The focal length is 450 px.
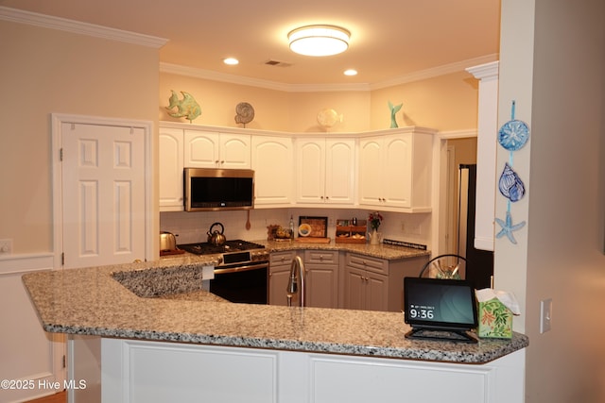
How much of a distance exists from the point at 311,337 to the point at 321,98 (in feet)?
14.2

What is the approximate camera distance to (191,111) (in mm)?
4453

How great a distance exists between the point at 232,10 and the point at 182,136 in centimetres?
162

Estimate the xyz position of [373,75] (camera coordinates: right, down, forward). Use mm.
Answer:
(779, -1372, 4926)

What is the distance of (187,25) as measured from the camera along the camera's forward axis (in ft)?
11.2

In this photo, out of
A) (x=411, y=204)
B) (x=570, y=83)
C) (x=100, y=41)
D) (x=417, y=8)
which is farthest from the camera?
(x=411, y=204)

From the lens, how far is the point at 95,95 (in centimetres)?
355

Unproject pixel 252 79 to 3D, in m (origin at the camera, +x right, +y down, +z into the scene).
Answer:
(-0.57, -1.39, 5.14)

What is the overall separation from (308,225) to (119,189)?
2375 millimetres

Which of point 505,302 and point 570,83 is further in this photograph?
point 570,83

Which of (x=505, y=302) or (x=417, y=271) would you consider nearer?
(x=505, y=302)

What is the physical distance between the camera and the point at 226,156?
4.68 meters

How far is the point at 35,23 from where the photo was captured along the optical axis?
3275 mm

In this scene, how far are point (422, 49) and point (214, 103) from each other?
2243 mm

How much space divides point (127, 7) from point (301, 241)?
9.99 feet

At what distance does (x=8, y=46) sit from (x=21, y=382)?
2.45 metres

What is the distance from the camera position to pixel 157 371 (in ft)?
5.39

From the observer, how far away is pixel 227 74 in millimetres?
4930

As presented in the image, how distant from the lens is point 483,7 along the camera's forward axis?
9.73 ft

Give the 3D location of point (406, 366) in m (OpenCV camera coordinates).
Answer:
(0.35, 0.55, 1.50)

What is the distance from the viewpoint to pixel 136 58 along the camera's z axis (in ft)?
12.2

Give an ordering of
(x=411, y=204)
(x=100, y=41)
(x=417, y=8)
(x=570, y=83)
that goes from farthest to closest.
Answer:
(x=411, y=204) → (x=100, y=41) → (x=417, y=8) → (x=570, y=83)

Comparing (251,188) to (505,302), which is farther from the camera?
(251,188)
